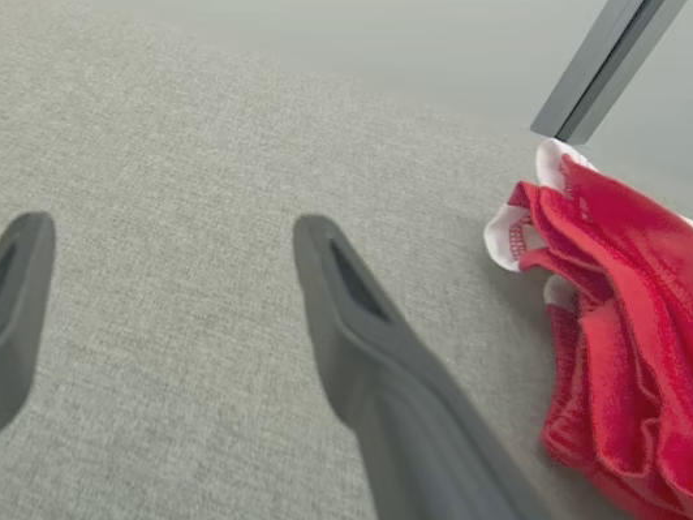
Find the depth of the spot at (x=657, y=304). 22.2 centimeters
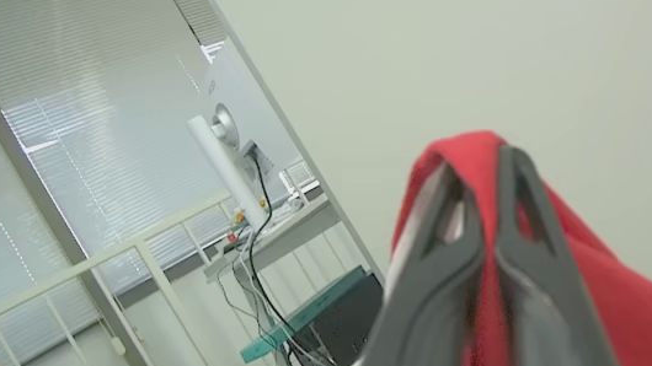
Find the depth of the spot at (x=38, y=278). 297.0 centimeters
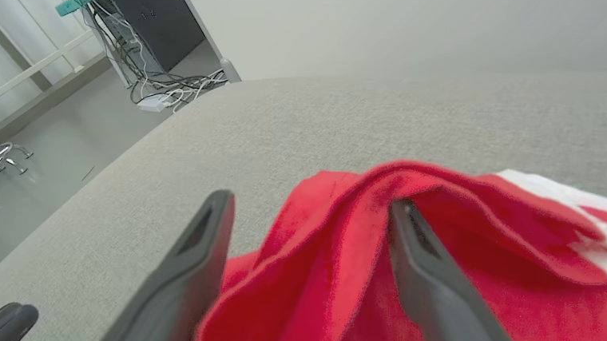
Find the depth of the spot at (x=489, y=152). 24.6 centimeters
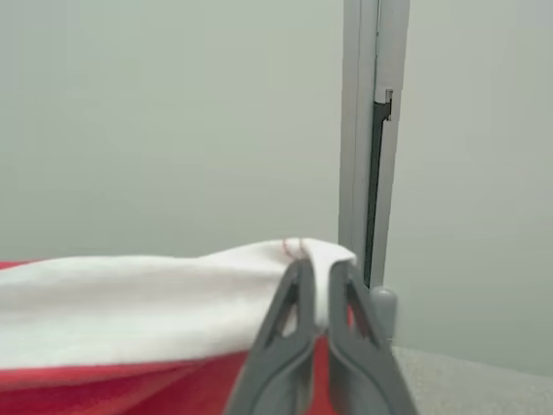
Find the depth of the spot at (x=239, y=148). 63.6 centimeters
